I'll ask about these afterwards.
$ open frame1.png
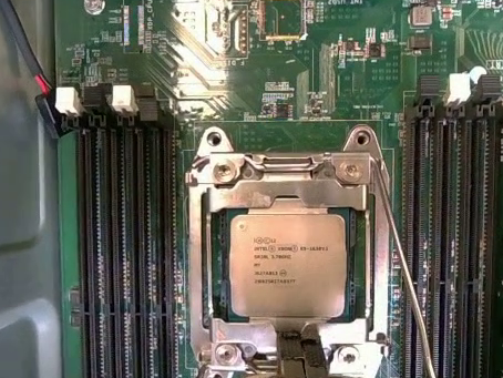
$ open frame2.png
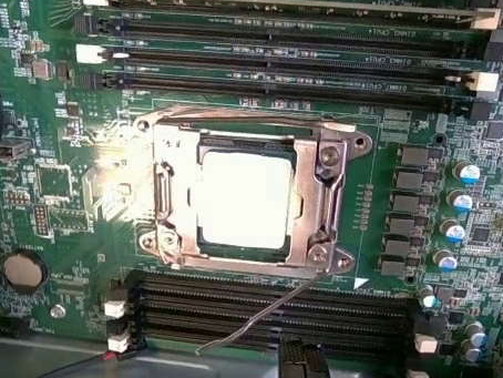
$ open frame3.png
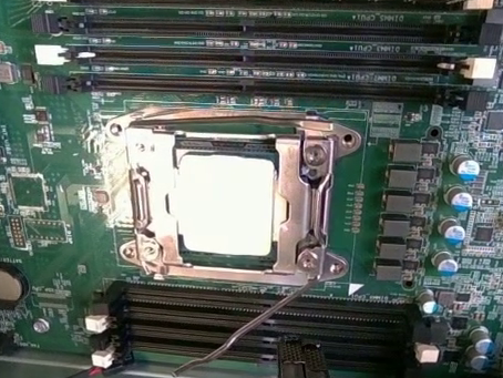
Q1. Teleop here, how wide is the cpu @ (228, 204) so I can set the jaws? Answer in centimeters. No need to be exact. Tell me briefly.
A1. 4 cm, roughly.

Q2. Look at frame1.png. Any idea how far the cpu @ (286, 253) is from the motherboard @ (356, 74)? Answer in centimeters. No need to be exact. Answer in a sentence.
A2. They're about 7 cm apart.

